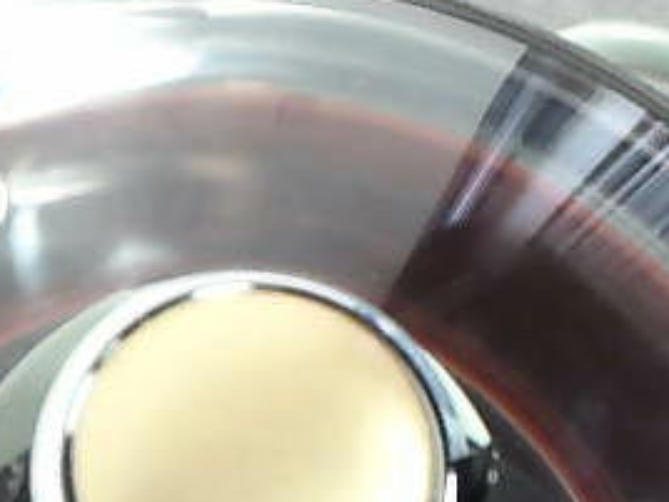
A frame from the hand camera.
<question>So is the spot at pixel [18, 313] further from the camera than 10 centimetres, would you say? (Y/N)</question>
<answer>Y</answer>
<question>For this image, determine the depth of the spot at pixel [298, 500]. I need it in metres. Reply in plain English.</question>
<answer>From the lens, the spot at pixel [298, 500] is about 0.111 metres away.</answer>
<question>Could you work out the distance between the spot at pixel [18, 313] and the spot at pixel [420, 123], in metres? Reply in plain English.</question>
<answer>The vector from the spot at pixel [18, 313] to the spot at pixel [420, 123] has a length of 0.090 metres.</answer>
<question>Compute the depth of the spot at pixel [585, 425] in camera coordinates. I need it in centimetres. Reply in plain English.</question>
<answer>The depth of the spot at pixel [585, 425] is 23.9 centimetres.</answer>
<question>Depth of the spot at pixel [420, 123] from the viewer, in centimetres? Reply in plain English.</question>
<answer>From the lens, the spot at pixel [420, 123] is about 23.1 centimetres away.</answer>
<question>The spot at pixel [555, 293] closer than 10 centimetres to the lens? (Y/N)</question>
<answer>N</answer>
